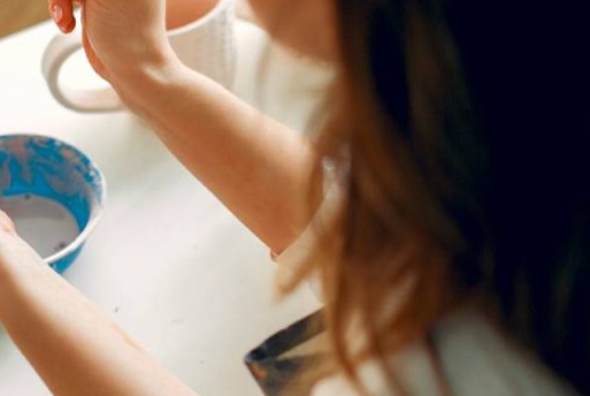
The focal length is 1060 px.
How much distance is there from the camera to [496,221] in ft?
1.49

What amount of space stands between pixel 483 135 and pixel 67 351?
0.27 meters

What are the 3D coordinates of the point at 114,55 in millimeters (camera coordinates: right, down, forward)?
(-122, -96, 710)

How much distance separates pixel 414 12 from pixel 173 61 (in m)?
0.33

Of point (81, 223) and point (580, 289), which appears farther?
point (81, 223)

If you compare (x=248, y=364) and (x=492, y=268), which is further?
(x=248, y=364)

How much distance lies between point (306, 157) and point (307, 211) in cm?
11

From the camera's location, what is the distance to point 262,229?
71cm

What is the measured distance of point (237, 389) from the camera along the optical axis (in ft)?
2.20

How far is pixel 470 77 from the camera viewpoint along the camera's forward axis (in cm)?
42

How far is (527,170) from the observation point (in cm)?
45

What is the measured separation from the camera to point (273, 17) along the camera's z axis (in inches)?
19.0

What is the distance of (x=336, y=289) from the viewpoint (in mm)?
502

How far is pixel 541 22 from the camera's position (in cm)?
41

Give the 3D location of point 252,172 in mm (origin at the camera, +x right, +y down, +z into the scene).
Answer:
(-28, -17, 701)

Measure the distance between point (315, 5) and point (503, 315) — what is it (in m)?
0.16

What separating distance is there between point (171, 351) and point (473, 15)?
1.16 feet

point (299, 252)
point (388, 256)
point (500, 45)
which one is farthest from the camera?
point (299, 252)

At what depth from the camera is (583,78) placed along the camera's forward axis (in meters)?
0.43

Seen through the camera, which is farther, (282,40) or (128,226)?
(128,226)

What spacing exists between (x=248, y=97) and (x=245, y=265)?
16 cm

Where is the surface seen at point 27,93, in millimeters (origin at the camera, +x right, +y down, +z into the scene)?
(-214, -83, 837)

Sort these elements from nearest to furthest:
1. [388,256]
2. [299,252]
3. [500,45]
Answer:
[500,45] → [388,256] → [299,252]
